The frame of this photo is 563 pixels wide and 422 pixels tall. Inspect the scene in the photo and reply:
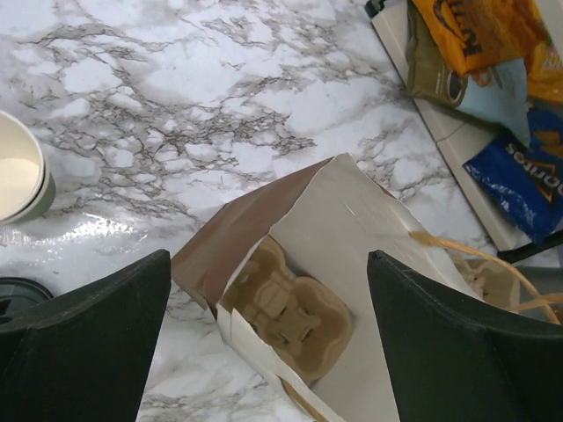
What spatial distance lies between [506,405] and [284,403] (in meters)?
0.437

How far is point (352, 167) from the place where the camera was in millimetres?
202

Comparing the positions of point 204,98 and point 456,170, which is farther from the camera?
point 456,170

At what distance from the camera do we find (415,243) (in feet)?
0.732

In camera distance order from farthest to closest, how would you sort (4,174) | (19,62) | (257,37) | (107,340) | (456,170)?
(456,170), (257,37), (19,62), (4,174), (107,340)

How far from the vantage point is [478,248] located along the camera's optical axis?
2.030 feet

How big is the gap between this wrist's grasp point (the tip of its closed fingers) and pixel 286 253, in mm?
267

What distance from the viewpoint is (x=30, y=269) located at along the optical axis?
0.347 m

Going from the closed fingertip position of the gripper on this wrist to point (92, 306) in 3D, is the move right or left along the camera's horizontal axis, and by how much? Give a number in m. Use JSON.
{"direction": "left", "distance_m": 0.043}

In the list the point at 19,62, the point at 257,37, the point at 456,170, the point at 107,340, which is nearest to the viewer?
the point at 107,340

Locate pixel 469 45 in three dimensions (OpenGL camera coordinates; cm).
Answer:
(29.2, 26.8, -53.7)

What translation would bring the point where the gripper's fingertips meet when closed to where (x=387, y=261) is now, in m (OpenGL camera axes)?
(0.045, 0.002, 0.022)

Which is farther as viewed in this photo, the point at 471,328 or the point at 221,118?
the point at 221,118

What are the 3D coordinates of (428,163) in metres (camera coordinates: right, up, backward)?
(0.249, 0.088, -0.589)

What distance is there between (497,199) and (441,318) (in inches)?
23.12

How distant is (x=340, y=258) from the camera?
0.330 meters

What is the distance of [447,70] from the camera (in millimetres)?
534

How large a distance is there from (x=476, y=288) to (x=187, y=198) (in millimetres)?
417

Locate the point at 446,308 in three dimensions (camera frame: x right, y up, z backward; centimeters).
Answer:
(4.0, -2.3, -8.5)

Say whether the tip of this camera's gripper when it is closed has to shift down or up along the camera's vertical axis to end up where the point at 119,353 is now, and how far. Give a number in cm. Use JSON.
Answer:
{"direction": "down", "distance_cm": 2.3}

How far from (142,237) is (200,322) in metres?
0.121

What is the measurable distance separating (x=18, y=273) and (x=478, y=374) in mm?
413

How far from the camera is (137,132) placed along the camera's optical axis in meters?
0.402

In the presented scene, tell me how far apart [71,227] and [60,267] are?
0.044 meters

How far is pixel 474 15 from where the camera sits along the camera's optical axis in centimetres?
56.8

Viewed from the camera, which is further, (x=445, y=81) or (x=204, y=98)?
(x=445, y=81)

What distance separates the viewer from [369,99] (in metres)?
0.549
